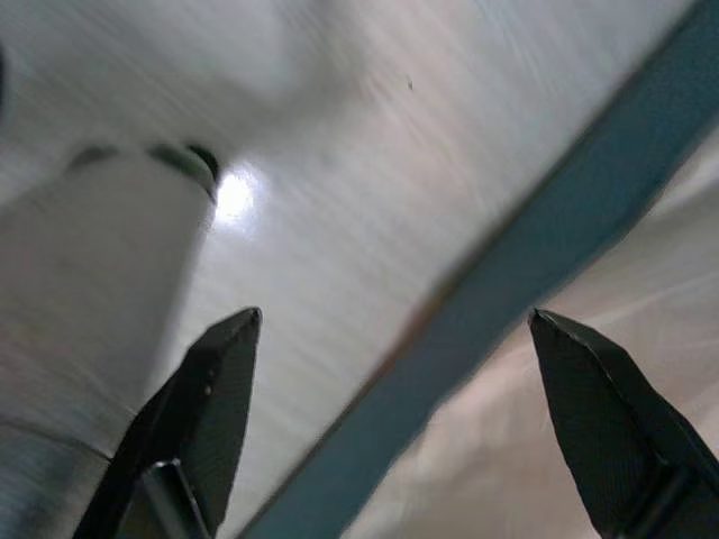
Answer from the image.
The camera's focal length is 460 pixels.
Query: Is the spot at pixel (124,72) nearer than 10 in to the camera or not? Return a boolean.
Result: False
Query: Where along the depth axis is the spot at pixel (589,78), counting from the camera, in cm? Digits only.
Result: 63.1
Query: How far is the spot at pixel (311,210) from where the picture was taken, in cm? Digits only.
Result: 58.7
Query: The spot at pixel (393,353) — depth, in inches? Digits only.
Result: 26.5
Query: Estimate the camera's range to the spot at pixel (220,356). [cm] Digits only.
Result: 8.3
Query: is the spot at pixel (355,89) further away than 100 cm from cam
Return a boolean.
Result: False
